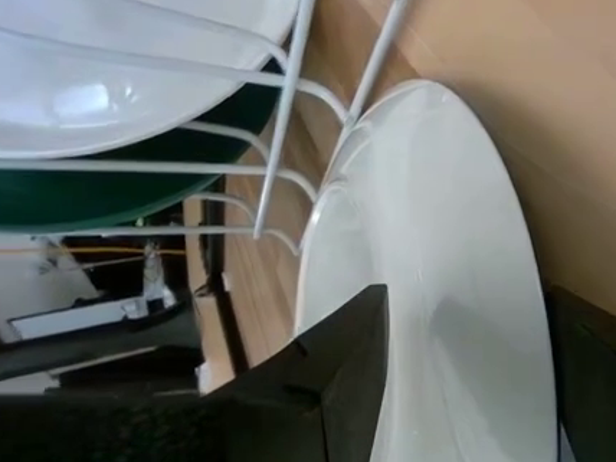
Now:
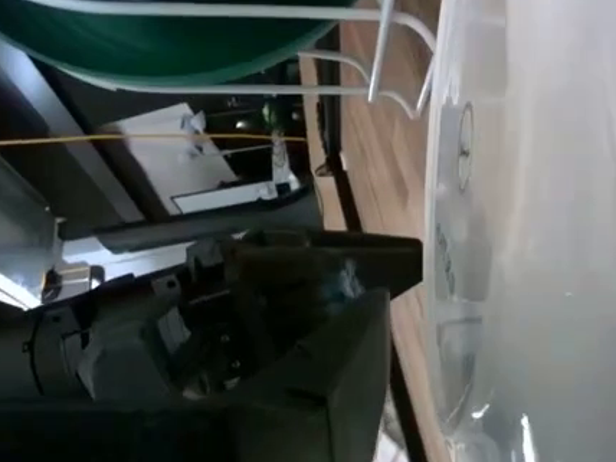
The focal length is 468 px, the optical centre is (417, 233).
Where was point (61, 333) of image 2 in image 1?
moved
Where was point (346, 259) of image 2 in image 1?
hidden
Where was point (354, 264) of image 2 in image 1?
hidden
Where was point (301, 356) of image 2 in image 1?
on the gripper
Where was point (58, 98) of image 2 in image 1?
out of view
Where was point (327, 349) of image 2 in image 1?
on the gripper
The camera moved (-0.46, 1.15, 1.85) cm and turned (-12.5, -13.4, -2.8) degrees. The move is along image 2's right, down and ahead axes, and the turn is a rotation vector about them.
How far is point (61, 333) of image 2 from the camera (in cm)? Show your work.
Match in image 1: it moved, so can't triangulate
Estimated depth ≈ 18.7 cm
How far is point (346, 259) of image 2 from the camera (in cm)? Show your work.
Match in image 1: hidden, so can't triangulate
Estimated depth ≈ 19.6 cm
